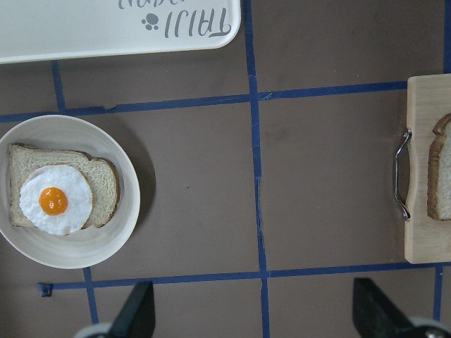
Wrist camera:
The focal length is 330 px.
Q1. If only the left half of the picture were kept, would the plate at (85, 248) be cropped out?
[A] yes [B] no
A1. [B] no

Q2. Which side, left or right, should the arm veer to avoid clipping the fried egg at (55, 201)?
[A] left [B] right
A2. [B] right

